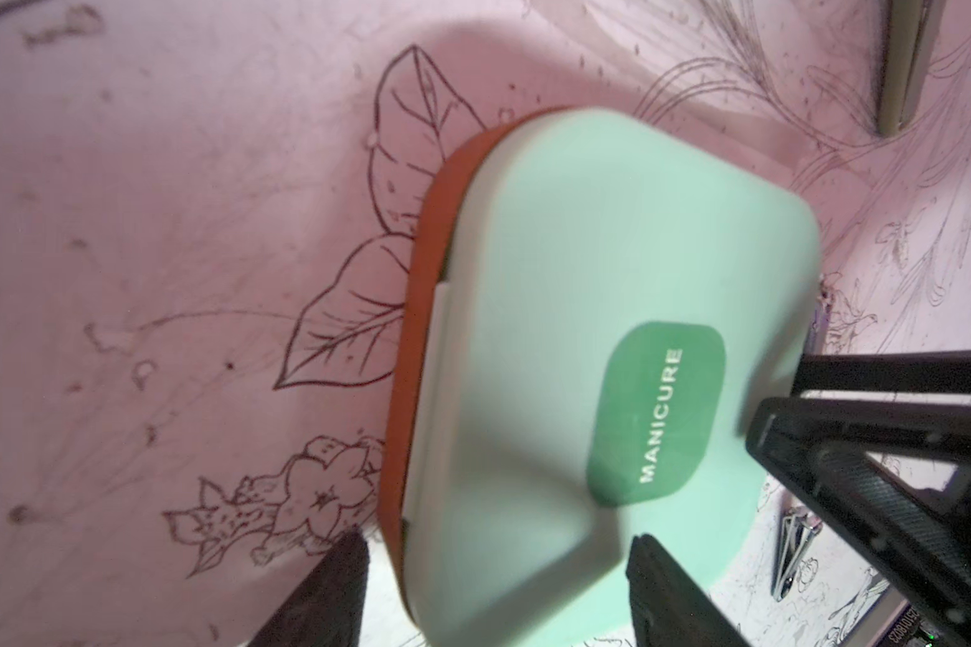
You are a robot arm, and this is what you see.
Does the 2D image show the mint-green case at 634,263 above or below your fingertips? above
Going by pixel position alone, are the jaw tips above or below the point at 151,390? below
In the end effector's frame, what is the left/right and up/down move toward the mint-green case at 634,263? right: 26 mm; up: 61 mm
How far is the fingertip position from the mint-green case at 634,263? approx 68 mm
